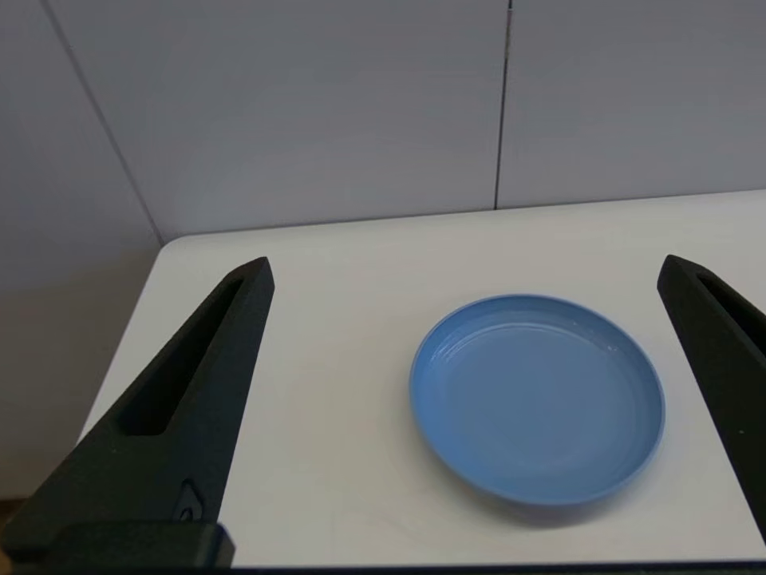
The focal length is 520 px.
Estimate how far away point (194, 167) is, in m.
0.55
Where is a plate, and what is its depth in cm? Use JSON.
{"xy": [538, 398], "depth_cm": 42.6}
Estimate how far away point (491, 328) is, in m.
0.47
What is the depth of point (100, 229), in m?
0.59
